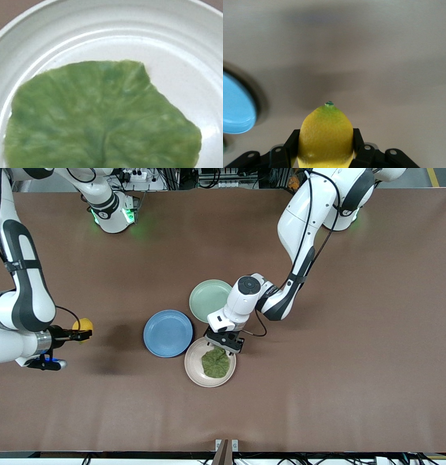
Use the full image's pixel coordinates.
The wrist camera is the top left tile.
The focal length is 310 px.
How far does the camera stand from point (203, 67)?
202 millimetres

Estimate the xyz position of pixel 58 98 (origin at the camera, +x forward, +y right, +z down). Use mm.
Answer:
(185, -31, 9)

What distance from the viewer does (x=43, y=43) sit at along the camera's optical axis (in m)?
0.197

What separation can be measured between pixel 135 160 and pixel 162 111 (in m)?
0.035

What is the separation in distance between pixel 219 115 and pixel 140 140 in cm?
5.7

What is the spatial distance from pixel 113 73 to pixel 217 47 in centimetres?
7.0

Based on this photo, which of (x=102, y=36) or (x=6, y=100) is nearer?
(x=6, y=100)

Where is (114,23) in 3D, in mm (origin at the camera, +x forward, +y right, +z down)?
(207, 2, -39)

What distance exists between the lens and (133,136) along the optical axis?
17.2 cm

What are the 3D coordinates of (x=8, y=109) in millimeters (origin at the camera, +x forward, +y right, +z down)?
(183, -59, 15)

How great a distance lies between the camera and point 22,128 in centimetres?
17.6

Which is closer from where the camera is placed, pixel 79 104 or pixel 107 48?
pixel 79 104

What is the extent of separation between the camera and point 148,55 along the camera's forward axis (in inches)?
8.14

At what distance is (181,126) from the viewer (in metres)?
0.176

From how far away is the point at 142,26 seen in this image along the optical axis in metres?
0.208

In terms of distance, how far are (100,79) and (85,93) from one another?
1.4 centimetres

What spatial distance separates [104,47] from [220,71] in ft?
0.254

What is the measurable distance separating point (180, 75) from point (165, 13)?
0.042 m

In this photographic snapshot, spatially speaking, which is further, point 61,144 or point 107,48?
point 107,48

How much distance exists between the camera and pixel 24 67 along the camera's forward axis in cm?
19.2

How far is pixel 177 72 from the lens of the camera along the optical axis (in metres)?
0.203
